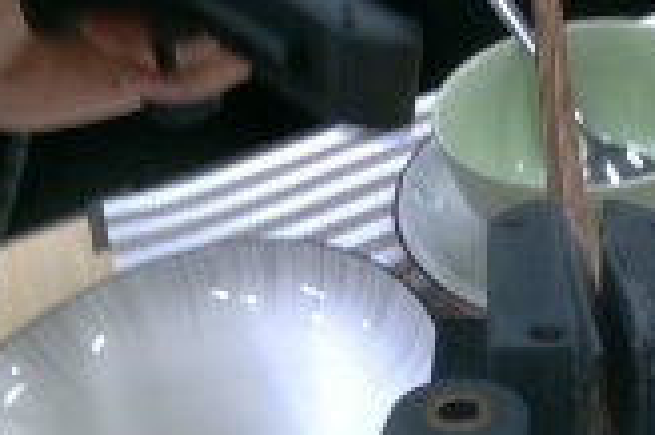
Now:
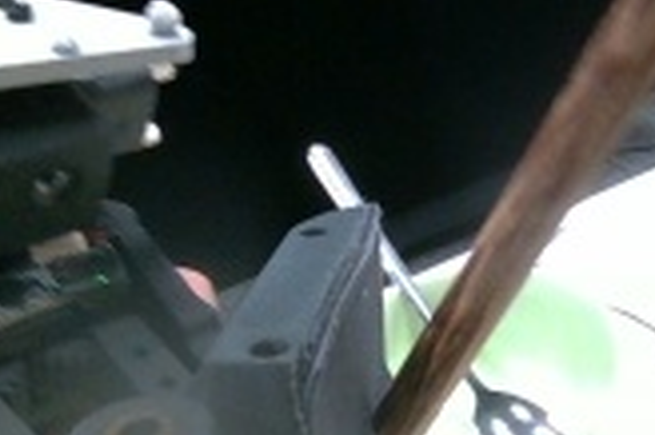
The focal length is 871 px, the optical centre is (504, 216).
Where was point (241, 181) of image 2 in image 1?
hidden
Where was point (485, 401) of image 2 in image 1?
[597, 149]
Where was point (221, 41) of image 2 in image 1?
out of view
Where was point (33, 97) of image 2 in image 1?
out of view
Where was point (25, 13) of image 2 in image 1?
out of view
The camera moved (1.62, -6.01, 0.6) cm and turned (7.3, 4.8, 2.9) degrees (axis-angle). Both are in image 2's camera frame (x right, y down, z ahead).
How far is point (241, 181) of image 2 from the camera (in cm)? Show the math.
Match in image 1: hidden, so can't triangulate
Depth by eye ~ 136.1 cm
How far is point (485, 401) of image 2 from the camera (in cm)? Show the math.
Match in image 1: (597, 149)
Lens distortion: small
Without the rotation = (597, 149) rotated by (-7.3, -4.8, -2.9) degrees = (523, 257)
Parallax in y = 257 - 401 = -144 px
Pixels from centre = 257 - 216 = 41 px
Depth = (focal length * move down - pixels from centre * move ahead) / parallax = (871 * (-6.01) - 41 * 0.6) / (-144) = (-5234.71 - 24.6) / (-144) = -5259.31 / (-144) = 36.5 cm
